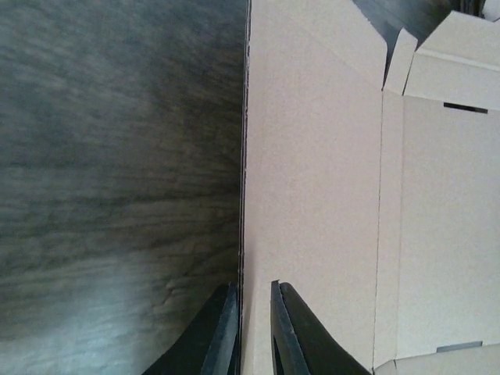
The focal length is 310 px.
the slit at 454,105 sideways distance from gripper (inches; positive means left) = -6.3
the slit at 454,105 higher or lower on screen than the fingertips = higher
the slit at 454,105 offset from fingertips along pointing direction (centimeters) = 17.5
